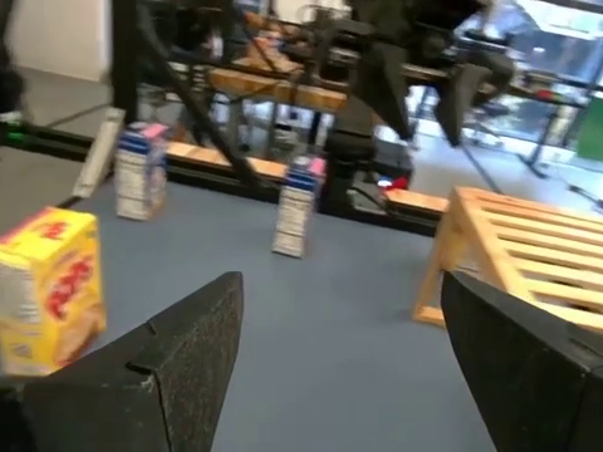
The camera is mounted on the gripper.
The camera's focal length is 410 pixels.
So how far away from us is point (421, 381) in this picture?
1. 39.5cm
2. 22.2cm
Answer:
1.
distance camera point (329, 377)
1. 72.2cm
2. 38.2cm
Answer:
2.
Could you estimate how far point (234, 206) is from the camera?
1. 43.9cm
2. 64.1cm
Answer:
2.
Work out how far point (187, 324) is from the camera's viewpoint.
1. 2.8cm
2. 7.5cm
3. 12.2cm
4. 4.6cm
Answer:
2.
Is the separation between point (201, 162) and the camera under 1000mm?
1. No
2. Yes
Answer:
2.
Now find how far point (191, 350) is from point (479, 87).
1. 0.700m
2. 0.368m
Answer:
2.
